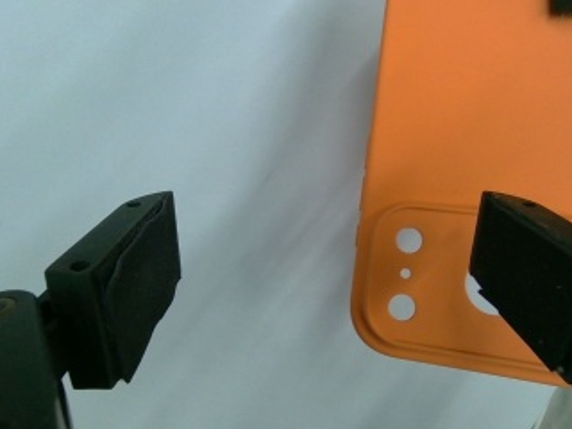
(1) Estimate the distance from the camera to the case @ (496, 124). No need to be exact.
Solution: The case @ (496, 124) appears at a camera distance of 0.12 metres.
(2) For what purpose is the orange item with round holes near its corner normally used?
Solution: Protecting a mobile phone
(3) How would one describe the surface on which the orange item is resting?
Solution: A plain, pale bluish-white surface
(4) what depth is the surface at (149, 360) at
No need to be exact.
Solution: The distance from the camera to the surface at (149, 360) is 0.17 metres.
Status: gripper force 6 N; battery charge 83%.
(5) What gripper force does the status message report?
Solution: The reported gripper force is 6 N.
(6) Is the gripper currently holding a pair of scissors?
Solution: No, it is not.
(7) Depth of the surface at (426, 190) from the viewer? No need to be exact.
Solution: The distance between the lens and the surface at (426, 190) is 0.12 metres.
